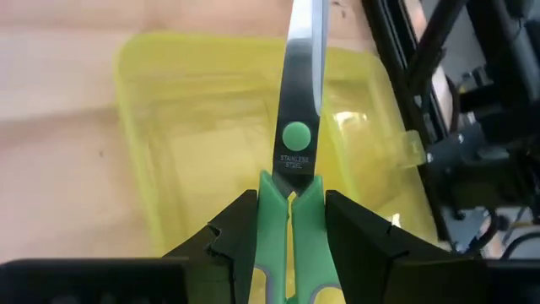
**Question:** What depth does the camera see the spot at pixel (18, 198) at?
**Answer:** 12.4 centimeters

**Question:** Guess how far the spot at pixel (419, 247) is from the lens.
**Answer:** 6.3 centimeters

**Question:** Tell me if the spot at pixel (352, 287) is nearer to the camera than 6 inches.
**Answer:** yes

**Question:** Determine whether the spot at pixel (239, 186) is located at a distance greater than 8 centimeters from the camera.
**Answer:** yes

